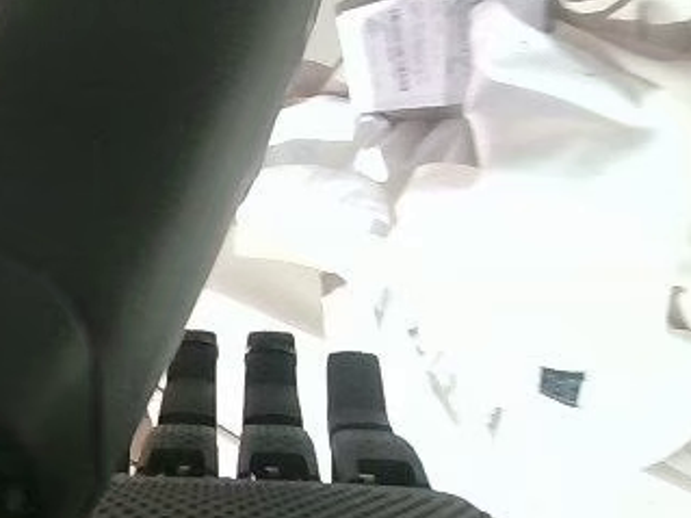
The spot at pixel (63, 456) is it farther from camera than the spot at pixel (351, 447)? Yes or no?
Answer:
No.
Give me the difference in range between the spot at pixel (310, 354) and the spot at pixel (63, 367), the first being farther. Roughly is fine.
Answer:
Approximately 596 millimeters.
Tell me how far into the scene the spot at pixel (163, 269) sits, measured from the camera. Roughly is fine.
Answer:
Approximately 55 millimeters.
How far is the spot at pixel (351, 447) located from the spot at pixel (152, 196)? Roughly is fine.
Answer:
Approximately 82 millimeters.
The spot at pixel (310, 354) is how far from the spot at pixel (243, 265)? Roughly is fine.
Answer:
Approximately 109 millimeters.
